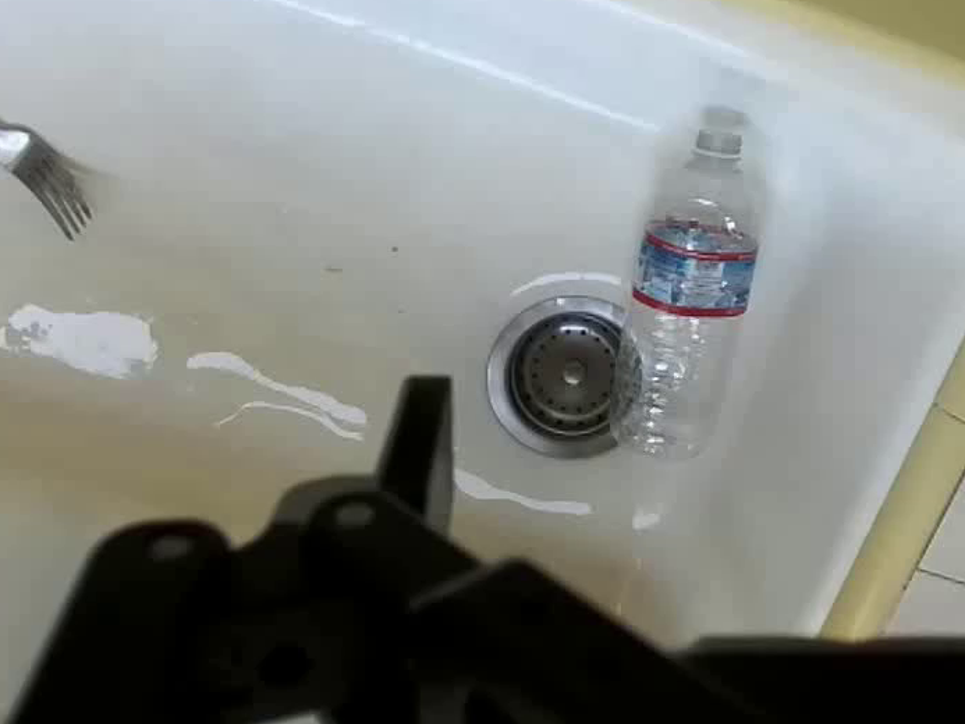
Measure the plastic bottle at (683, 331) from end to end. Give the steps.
True size ≈ 21.5 cm
Endpoints: (661, 456), (723, 109)
Apparent size = √((723 - 661)² + (456 - 109)²) = 352 px
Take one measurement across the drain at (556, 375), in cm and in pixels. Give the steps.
True size ≈ 8.1 cm
Endpoints: (488, 372), (614, 379)
Apparent size = √((614 - 488)² + (379 - 372)²) = 126 px
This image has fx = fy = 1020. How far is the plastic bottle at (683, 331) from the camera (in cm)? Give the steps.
Distance = focal length × true size / apparent size = 1020 × 21.5 / 352 = 62.3 cm
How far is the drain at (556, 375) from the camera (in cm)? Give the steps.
Distance = focal length × true size / apparent size = 1020 × 8.1 / 126 = 65.6 cm
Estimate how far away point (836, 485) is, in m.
0.537
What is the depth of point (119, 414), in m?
0.656
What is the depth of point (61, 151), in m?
0.602
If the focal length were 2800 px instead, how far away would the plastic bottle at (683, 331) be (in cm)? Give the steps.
Distance = focal length × true size / apparent size = 2800 × 21.5 / 352 = 171.0 cm
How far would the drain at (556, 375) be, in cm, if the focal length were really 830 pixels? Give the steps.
Distance = focal length × true size / apparent size = 830 × 8.1 / 126 = 53.4 cm
